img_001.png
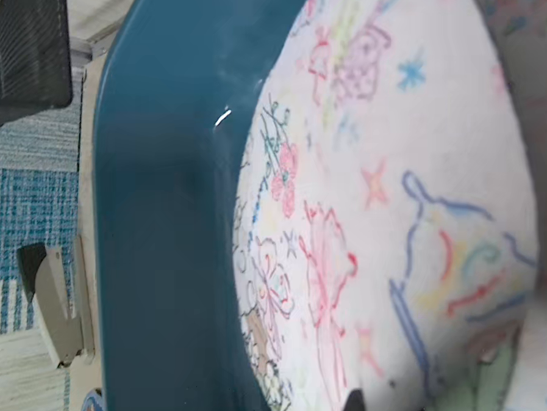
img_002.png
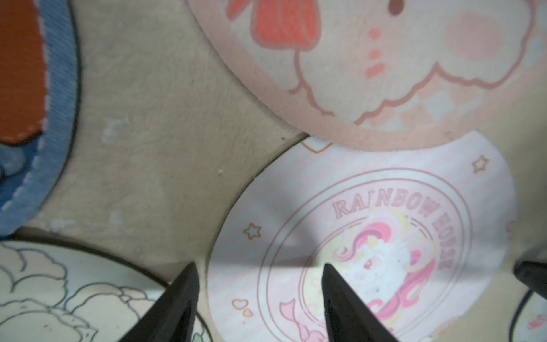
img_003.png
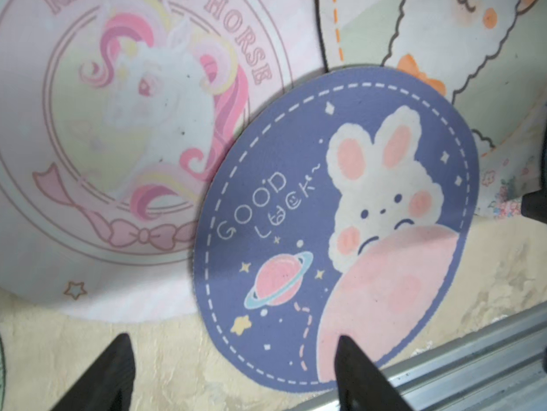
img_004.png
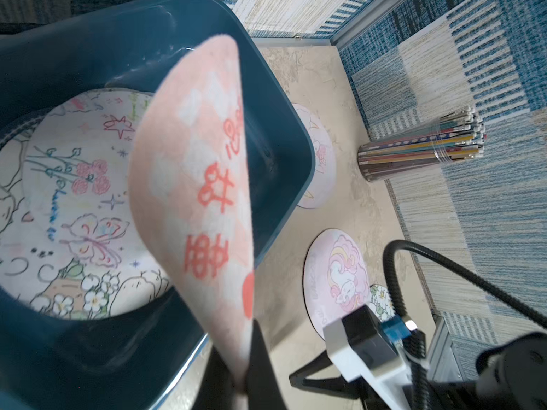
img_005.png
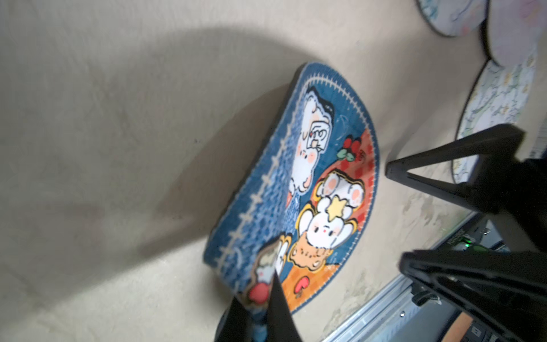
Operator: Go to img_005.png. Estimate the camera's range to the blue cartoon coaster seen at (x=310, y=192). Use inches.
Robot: 5.3 inches
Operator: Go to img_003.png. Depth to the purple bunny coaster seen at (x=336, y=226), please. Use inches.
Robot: 6.7 inches
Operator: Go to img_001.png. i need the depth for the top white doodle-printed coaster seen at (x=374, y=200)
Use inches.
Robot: 3.4 inches
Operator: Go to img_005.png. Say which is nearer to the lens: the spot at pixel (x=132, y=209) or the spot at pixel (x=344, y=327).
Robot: the spot at pixel (x=132, y=209)
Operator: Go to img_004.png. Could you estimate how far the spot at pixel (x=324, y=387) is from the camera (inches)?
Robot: 11.4 inches
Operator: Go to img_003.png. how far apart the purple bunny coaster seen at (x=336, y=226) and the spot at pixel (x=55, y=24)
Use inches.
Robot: 6.1 inches
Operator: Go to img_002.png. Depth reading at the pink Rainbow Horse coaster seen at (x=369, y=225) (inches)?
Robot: 3.9 inches
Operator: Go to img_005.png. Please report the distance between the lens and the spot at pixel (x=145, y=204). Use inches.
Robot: 3.5 inches
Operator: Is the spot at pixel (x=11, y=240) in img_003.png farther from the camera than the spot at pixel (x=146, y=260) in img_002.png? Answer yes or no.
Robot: yes
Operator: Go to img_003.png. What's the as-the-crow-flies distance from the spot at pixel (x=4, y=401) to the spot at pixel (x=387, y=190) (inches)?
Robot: 8.3 inches
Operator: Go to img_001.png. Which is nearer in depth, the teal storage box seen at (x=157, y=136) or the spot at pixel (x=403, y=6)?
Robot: the spot at pixel (x=403, y=6)
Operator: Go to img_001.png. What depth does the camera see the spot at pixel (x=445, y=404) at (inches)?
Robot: 2.9 inches
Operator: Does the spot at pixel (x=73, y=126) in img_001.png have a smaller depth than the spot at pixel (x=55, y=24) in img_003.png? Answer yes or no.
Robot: no
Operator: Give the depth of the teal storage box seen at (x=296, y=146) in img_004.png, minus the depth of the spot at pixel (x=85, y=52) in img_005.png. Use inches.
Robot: 10.3 inches
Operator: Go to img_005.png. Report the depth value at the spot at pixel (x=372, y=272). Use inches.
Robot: 8.4 inches
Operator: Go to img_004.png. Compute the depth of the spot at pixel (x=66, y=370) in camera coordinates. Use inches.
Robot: 6.6 inches
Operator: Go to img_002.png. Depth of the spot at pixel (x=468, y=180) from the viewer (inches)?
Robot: 3.8 inches
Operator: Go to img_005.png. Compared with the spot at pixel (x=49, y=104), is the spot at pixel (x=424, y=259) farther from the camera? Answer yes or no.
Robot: yes
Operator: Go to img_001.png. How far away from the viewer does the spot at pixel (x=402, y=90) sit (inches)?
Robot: 3.2 inches
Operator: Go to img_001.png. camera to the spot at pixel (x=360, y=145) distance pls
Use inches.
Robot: 3.6 inches
